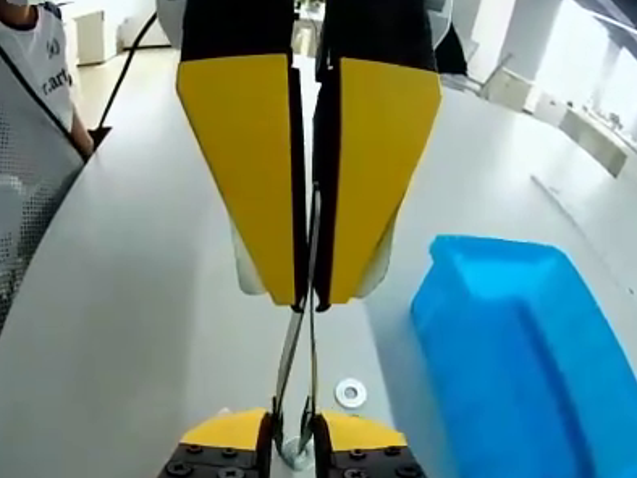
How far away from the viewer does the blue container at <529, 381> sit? ~174 mm
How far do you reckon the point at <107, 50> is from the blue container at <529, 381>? ~4586 mm
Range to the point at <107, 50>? ~3076 mm
